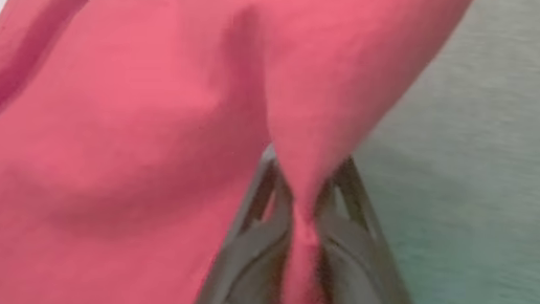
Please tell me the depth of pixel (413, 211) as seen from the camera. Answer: approx. 162 millimetres
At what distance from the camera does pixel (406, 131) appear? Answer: approx. 177 millimetres
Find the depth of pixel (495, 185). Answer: approx. 160 millimetres
